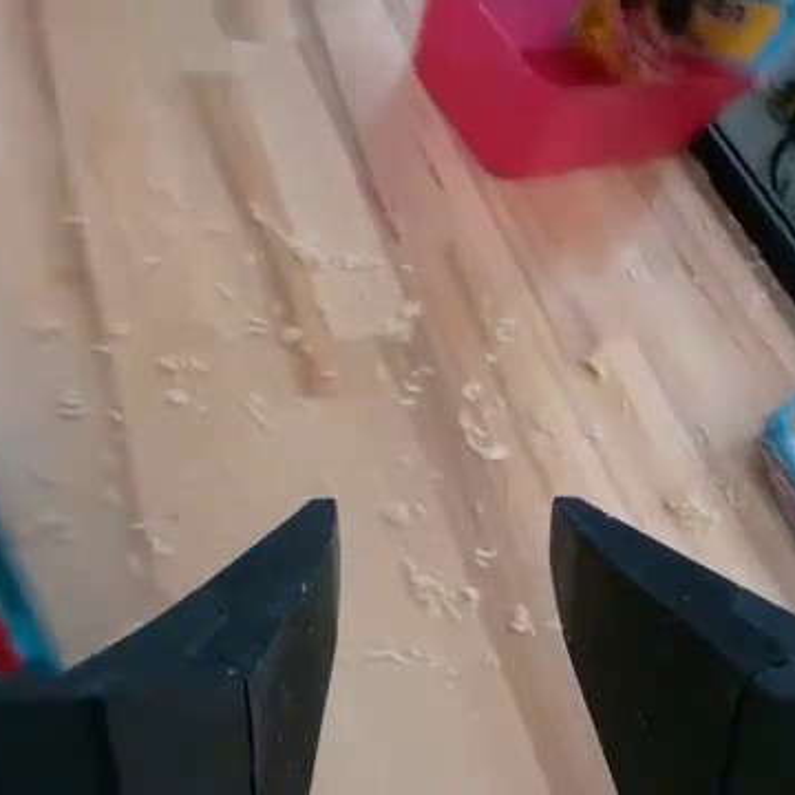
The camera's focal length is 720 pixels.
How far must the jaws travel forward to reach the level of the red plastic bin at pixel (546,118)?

29.2 cm from the fingertips.

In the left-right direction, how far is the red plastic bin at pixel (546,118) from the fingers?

That's 7.0 cm right.

